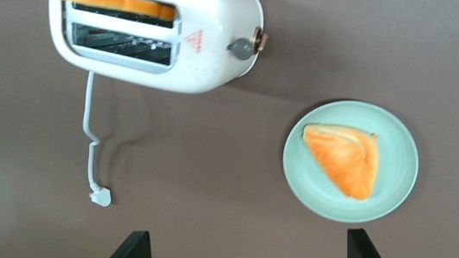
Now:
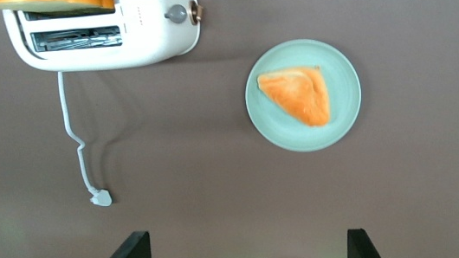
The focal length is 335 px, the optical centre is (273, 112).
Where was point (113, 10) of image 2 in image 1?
[170, 25]
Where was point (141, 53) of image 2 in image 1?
[188, 81]
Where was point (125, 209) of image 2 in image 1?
[122, 214]
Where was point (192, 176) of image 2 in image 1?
[202, 204]
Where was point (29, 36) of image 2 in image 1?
[70, 26]
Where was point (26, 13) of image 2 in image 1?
[74, 3]
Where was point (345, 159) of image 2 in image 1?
[373, 239]
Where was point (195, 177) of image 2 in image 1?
[204, 206]
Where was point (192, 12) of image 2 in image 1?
[256, 40]
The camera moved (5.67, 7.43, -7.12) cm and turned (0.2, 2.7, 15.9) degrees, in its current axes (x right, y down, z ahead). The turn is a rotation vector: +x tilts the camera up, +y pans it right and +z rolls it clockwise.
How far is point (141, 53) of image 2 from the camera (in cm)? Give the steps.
In image 1: (188, 81)
Lens distortion: small
Without the rotation = (188, 81) rotated by (-0.2, -2.7, -15.9) degrees = (166, 109)
Shift in y = 109 − 53 = 56 px
Pixels from centre = 109 − 112 = -3 px
Depth = (focal length × move down − pixels from centre × move ahead) ÷ shift = (335 × 7.43 − (-3) × (-7.12)) ÷ 56 = (2489.05 − 21.36) ÷ 56 = 2467.69 ÷ 56 = 44.1 cm
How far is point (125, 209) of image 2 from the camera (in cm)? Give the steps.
In image 1: (122, 214)
Lens distortion: small
Without the rotation = (122, 214) rotated by (-0.2, -2.7, -15.9) degrees = (138, 258)
Shift in y = 258 − 209 = 49 px
Pixels from centre = 258 − 112 = 146 px
Depth = (focal length × move down − pixels from centre × move ahead) ÷ shift = (335 × 7.43 − 146 × (-7.12)) ÷ 49 = (2489.05 − (-1039.52)) ÷ 49 = 3528.57 ÷ 49 = 72.0 cm
